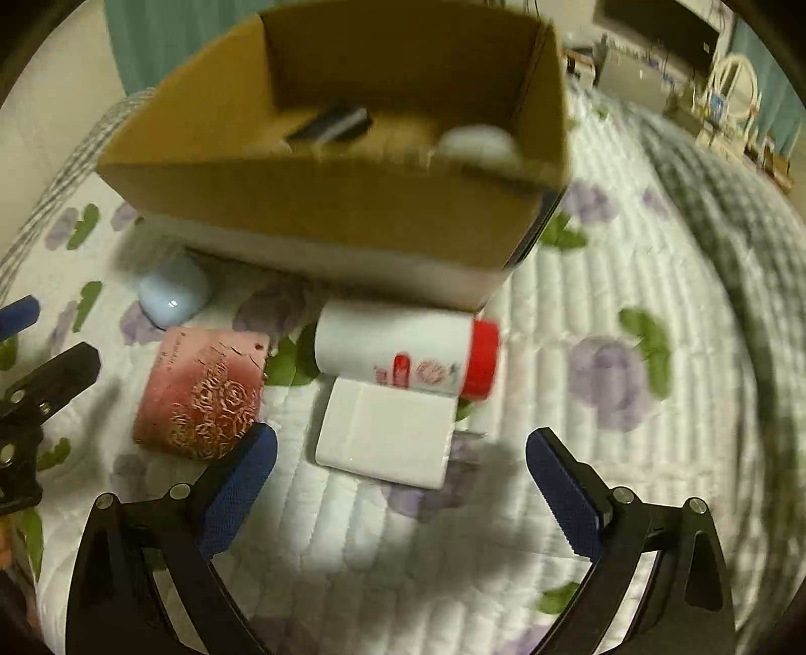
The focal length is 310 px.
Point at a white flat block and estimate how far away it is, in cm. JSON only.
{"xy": [386, 434], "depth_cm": 12.1}
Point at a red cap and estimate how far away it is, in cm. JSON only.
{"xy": [482, 359], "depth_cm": 11.8}
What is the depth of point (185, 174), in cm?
8.0
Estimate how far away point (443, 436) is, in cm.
11.9
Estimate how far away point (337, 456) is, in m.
0.119
